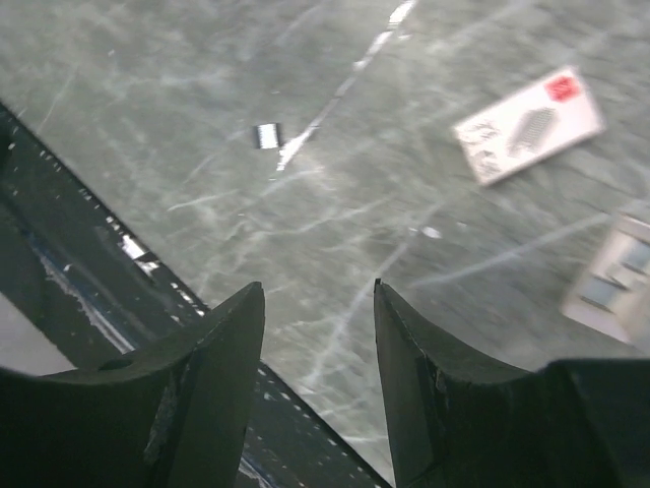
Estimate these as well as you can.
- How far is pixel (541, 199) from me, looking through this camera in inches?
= 7.5
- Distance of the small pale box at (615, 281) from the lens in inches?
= 7.5
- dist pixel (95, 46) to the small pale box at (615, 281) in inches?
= 12.3
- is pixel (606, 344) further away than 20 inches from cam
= no
